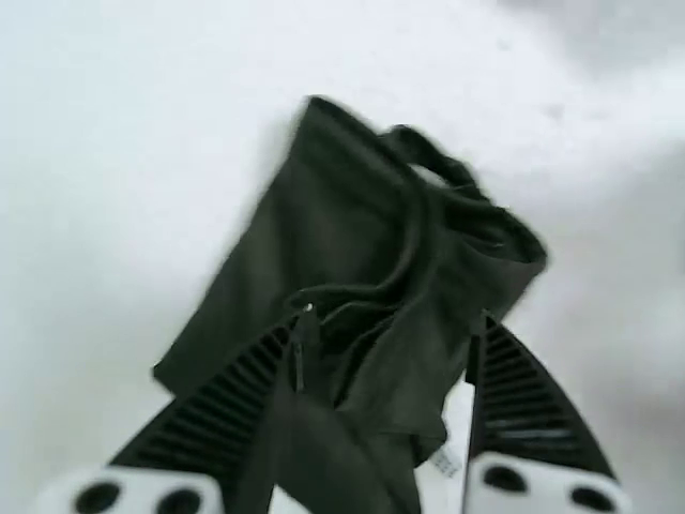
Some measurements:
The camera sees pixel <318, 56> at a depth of 0.223 meters.
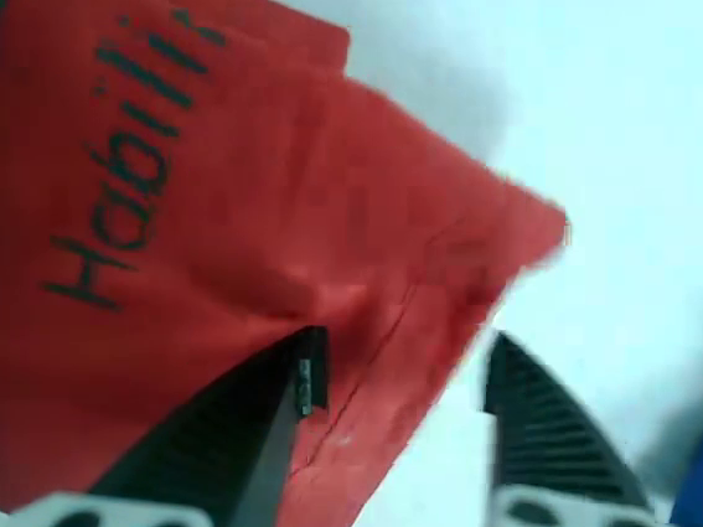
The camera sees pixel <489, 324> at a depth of 0.158 meters.
